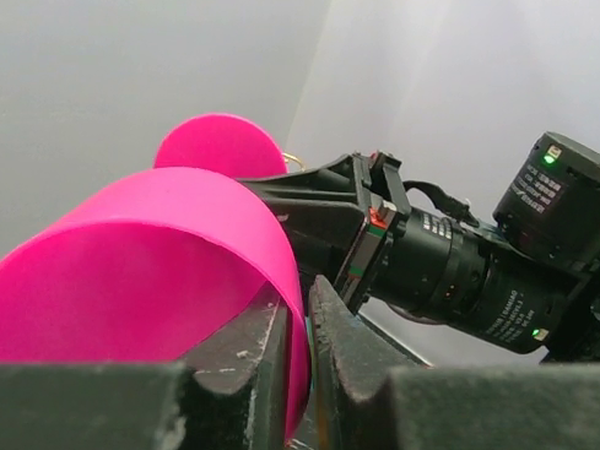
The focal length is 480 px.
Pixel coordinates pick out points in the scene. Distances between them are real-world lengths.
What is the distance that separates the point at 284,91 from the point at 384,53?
0.228 meters

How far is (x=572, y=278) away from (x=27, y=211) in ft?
2.371

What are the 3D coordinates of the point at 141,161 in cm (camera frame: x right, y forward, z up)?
(-27.1, 82.7, 10.9)

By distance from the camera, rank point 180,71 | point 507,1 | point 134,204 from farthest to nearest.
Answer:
point 180,71
point 507,1
point 134,204

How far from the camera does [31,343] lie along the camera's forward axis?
13.5cm

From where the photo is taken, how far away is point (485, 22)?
2.415 ft

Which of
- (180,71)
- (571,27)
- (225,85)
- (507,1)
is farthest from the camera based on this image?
(225,85)

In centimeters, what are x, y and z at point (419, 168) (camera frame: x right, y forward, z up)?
(21.6, 86.9, 10.2)

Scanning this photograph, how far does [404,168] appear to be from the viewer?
0.888 metres

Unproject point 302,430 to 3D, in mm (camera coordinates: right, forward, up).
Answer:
(4, 681, -293)

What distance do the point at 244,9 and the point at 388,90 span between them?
0.954 ft

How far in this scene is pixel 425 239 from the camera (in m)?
0.250

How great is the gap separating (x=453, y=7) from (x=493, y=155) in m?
0.246

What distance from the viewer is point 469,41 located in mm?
760

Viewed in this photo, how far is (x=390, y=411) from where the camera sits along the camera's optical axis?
4.0 cm

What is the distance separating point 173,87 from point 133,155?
131 mm

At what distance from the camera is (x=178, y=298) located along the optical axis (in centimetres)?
17.0

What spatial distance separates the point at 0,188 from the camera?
0.672 metres

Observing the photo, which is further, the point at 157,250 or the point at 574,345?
the point at 574,345

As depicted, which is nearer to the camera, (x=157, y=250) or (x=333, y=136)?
(x=157, y=250)

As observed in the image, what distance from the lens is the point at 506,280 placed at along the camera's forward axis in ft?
0.831

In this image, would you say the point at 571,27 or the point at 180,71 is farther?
the point at 180,71

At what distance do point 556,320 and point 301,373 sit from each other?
19.6 centimetres
